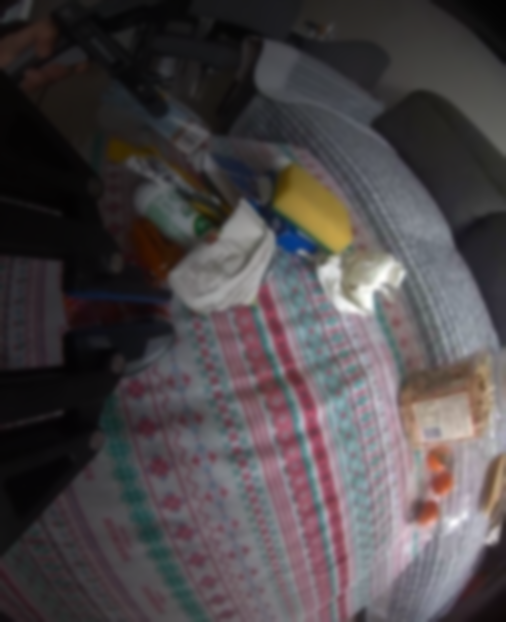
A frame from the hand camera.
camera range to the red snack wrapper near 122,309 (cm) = 11
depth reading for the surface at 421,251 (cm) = 36
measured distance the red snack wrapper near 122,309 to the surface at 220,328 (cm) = 10
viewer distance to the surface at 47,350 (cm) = 13
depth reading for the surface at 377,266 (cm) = 22
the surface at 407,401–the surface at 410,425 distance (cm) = 3
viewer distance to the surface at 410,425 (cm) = 23
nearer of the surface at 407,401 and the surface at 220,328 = surface at 220,328
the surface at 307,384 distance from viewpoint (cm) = 21
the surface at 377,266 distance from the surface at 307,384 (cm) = 13
